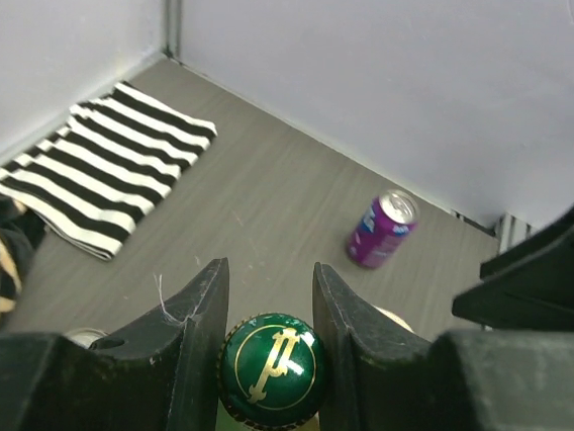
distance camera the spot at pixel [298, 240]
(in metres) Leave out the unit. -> 0.587
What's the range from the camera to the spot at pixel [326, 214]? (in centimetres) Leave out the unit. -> 62.9
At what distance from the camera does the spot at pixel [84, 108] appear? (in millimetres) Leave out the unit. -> 617
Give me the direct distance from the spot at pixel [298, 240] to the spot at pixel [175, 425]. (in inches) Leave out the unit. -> 20.4
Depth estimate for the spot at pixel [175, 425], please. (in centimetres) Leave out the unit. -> 7.0
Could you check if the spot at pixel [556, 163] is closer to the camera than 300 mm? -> nope
